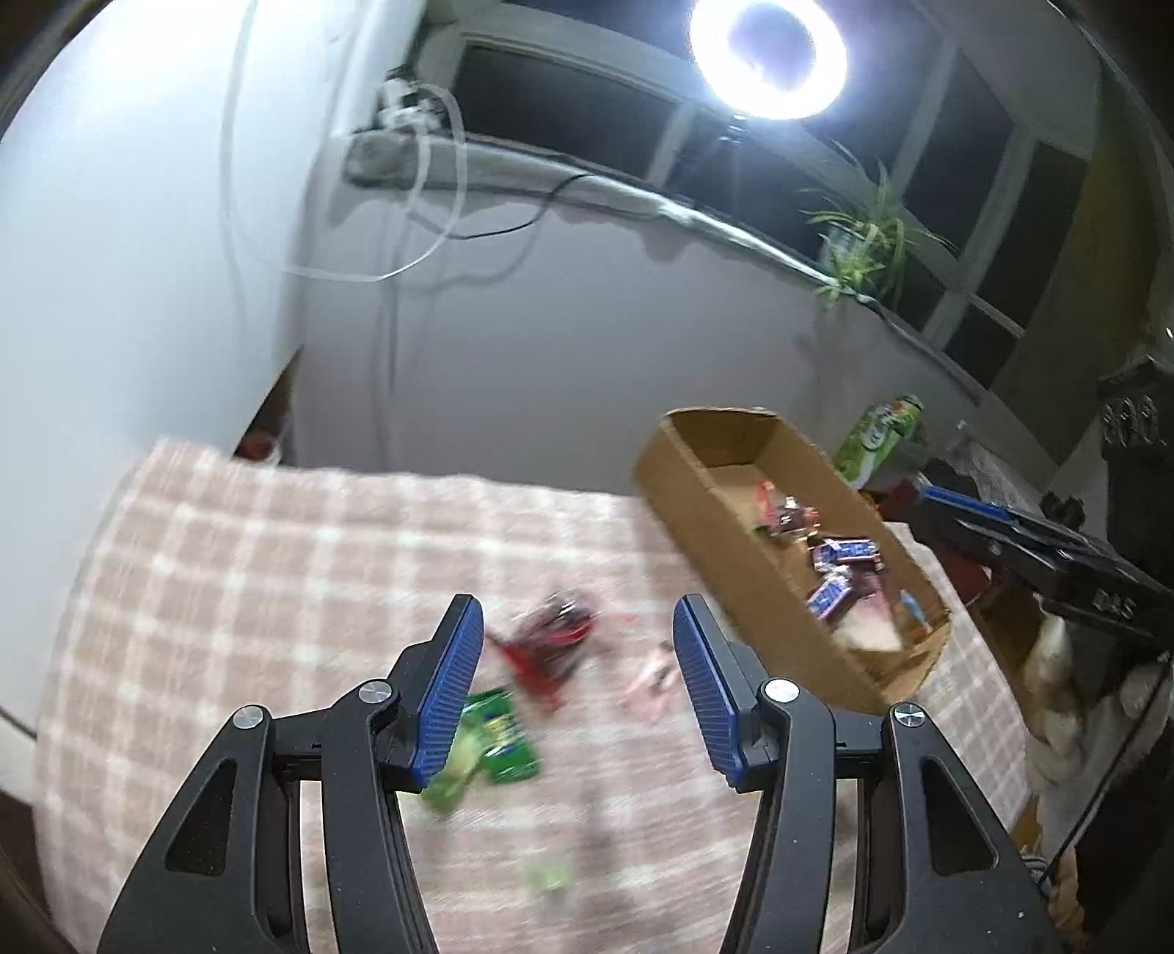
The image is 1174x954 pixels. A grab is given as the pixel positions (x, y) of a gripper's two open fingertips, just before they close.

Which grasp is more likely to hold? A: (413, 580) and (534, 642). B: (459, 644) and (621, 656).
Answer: B

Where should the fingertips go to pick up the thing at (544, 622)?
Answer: [[492, 625], [588, 680]]

